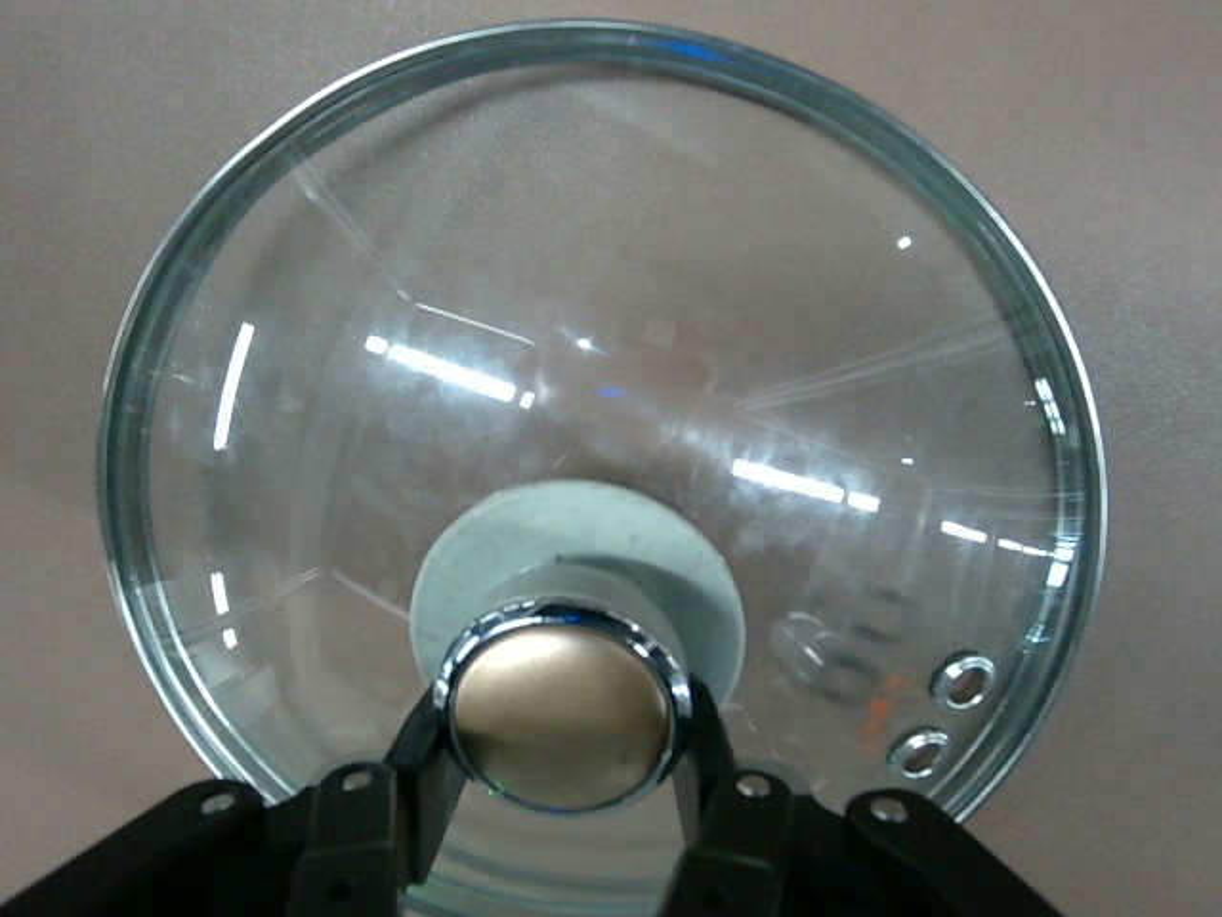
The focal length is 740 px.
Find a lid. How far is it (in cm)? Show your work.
Location: (631, 256)
Edge pixels: (105, 404), (1094, 423)
Apparent size = sqrt((1094 - 105)**2 + (423 - 404)**2) = 989 px
Physical size ~ 22.9 cm
Distance from the camera = focal length * physical size / apparent size = 740 * 22.9 / 989 = 17.1 cm
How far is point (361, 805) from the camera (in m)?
0.108
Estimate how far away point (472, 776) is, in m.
0.128
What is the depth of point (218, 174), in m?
0.173
